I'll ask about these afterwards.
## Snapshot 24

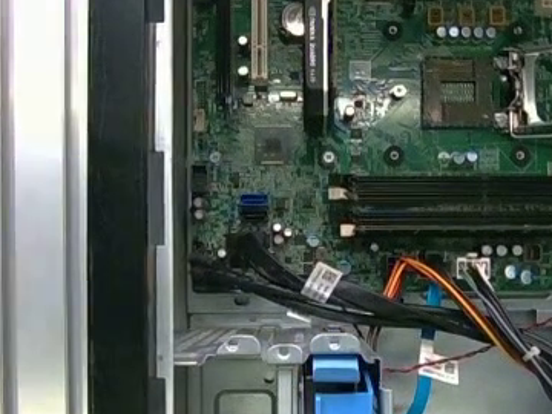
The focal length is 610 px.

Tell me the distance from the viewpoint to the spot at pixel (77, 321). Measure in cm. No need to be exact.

38 centimeters.

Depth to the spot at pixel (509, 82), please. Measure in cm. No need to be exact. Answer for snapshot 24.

36 centimeters.

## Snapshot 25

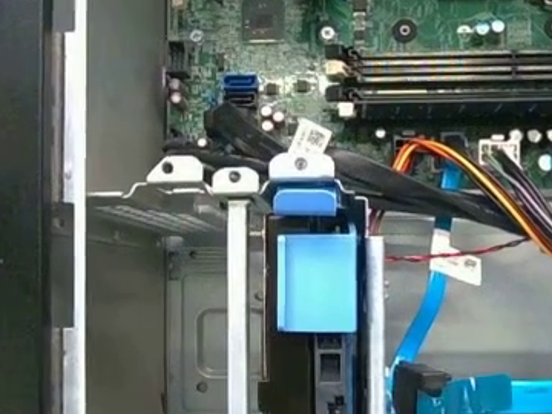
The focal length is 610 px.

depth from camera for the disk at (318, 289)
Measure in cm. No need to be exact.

16 centimeters.

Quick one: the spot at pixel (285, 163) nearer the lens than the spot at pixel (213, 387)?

Yes.

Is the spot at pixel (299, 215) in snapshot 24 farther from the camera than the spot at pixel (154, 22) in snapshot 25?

Yes.

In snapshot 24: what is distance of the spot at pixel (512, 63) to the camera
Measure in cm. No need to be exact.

36 centimeters.

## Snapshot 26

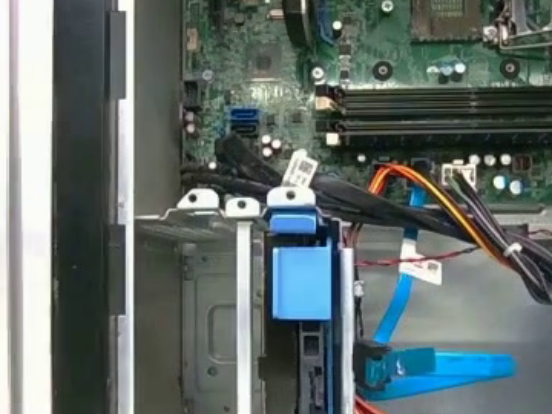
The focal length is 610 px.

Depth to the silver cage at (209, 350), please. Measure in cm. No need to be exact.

37 centimeters.

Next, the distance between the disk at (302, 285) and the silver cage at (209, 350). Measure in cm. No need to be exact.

17 centimeters.

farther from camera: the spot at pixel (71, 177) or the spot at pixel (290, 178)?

The spot at pixel (290, 178).

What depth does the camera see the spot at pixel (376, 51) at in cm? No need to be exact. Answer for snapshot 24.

37 centimeters.

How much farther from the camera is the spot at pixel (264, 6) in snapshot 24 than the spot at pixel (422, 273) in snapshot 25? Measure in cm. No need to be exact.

5 centimeters.

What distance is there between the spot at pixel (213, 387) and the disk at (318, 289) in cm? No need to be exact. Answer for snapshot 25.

17 centimeters.

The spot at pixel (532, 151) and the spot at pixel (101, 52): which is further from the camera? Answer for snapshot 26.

The spot at pixel (532, 151).

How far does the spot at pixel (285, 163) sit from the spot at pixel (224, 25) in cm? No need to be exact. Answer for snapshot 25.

17 centimeters.

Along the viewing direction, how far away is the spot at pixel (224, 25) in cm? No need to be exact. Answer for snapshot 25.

32 centimeters.

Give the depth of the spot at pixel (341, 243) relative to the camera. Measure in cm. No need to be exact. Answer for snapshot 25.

16 centimeters.

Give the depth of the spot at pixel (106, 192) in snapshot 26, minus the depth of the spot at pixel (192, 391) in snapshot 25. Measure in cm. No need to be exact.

-10 centimeters.

